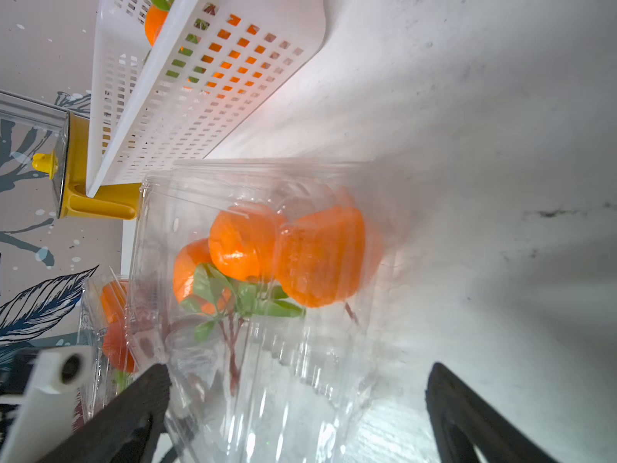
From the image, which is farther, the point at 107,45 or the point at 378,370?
the point at 107,45

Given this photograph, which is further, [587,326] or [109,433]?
[587,326]

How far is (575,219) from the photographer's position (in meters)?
0.105

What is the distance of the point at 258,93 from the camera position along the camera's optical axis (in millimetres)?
219

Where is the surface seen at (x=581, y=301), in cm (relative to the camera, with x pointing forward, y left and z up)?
(10.3, -10.2, -2.5)

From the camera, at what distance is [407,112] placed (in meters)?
0.152

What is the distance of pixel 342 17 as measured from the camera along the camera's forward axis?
0.616 feet

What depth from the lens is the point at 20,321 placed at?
0.515 metres

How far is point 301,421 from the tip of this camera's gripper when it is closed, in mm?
116

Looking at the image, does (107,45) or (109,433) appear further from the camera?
(107,45)

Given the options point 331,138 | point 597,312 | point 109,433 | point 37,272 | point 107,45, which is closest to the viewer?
point 109,433

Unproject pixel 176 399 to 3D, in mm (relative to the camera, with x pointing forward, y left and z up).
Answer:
(239, 124, -146)

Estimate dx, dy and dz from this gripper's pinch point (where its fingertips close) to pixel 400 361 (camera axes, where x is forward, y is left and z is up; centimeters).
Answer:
(5.1, -5.4, -1.7)

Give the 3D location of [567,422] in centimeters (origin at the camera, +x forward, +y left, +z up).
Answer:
(10.3, -9.7, -6.7)

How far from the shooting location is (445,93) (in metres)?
0.139

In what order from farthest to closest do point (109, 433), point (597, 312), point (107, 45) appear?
point (107, 45), point (597, 312), point (109, 433)

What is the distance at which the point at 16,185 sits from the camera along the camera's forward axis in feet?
1.740

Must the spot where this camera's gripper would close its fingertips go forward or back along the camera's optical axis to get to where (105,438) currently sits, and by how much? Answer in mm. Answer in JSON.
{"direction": "back", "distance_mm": 33}

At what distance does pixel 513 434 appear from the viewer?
0.067 meters

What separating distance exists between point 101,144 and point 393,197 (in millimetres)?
364

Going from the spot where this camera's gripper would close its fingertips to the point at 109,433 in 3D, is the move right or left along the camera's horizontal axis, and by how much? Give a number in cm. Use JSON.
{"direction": "left", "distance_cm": 4.7}

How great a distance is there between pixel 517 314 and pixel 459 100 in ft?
0.319

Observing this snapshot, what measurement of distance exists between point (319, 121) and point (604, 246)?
6.39 inches

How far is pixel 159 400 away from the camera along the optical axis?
88 millimetres

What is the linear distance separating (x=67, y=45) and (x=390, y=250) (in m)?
0.624

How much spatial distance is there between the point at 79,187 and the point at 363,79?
0.449 meters

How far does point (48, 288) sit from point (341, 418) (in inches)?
27.96
